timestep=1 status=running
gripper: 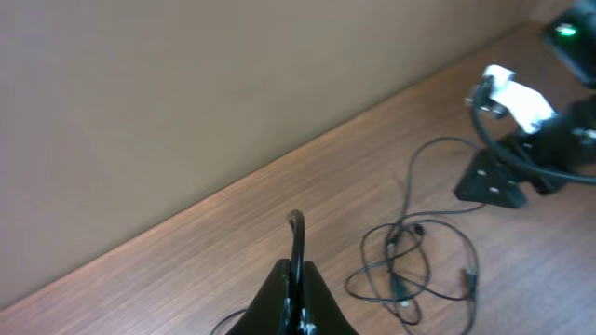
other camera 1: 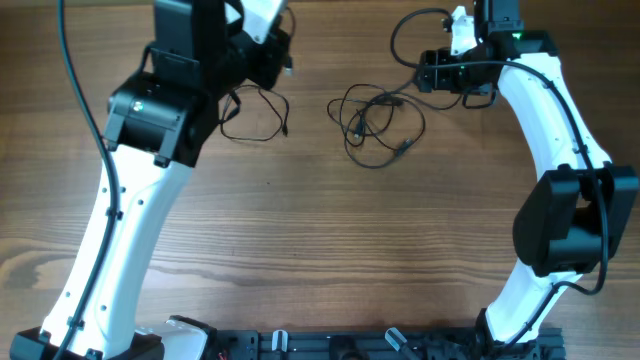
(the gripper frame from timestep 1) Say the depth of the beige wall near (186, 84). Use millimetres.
420 mm
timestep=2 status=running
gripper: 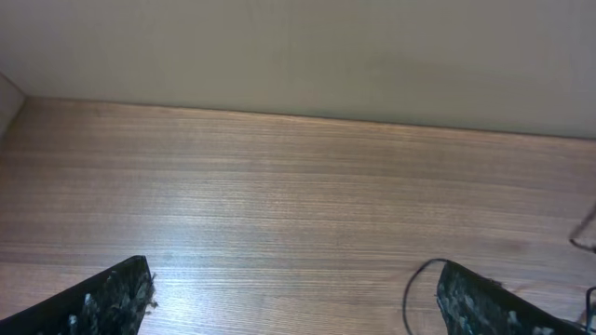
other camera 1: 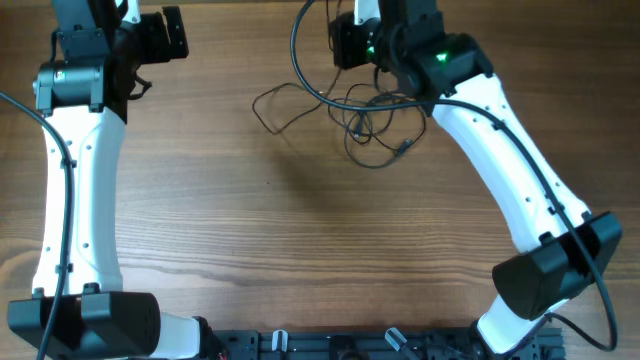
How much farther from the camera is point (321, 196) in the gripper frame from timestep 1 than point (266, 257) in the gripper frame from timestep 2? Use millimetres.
150 mm
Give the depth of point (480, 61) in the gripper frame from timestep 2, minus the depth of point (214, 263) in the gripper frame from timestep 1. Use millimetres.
-123 mm
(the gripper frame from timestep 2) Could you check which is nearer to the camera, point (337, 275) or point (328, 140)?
Point (337, 275)
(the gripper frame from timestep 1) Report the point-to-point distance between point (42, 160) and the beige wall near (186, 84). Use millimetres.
208 mm
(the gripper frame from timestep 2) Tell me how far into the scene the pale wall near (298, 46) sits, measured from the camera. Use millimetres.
391 mm
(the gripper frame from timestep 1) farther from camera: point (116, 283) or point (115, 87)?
Point (116, 283)
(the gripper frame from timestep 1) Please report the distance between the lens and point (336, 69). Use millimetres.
554 mm
